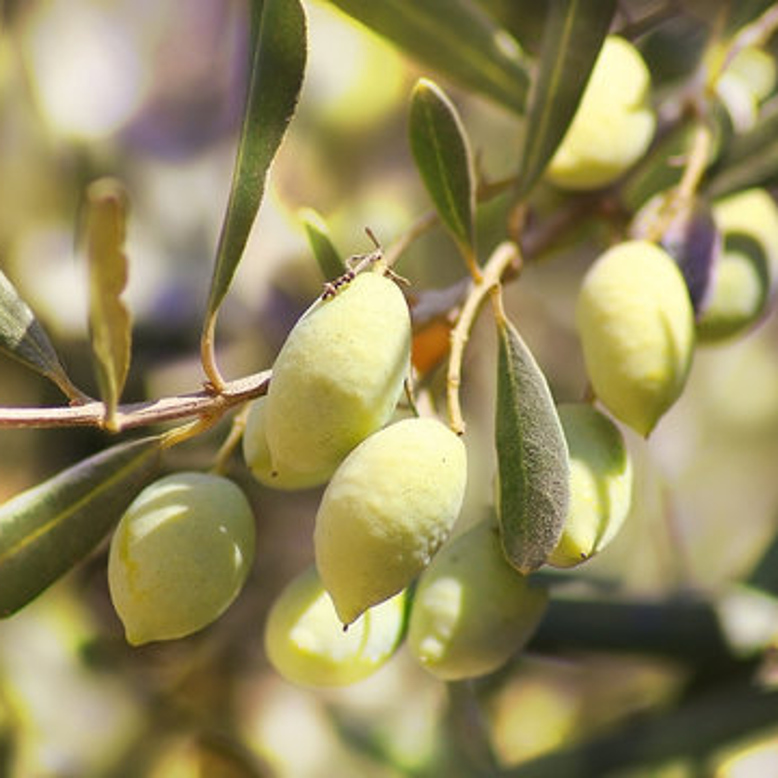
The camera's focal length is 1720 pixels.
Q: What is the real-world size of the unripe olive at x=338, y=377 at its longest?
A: 21 mm
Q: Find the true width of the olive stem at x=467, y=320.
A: 2 mm
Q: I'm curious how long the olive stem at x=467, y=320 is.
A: 21 mm
